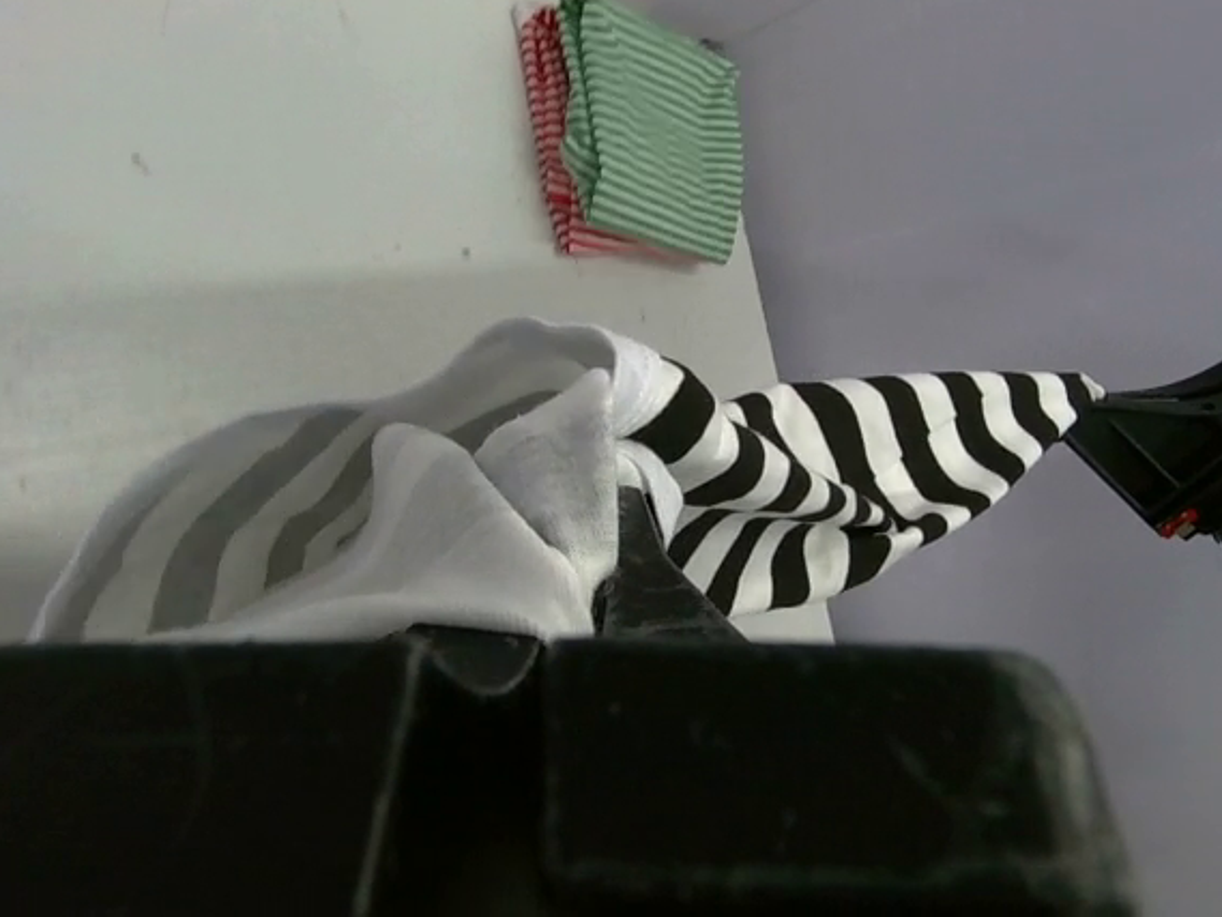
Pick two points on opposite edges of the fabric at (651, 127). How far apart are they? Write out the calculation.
Real size ≈ 18.0 cm
Edges: (648, 20), (655, 243)
Size in the image = √((655 − 648)² + (243 − 20)²) = 223 px
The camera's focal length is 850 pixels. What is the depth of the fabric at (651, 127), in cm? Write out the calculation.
Distance from the camera = focal length × real size ÷ size in the image = 850 × 18.0 ÷ 223 = 68.6 cm
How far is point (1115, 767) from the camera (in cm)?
78.8
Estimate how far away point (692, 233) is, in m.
0.705
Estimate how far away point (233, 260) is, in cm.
44.5
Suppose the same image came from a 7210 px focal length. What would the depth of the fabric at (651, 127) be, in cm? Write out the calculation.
Distance from the camera = focal length × real size ÷ size in the image = 7210 × 18.0 ÷ 223 = 582.0 cm
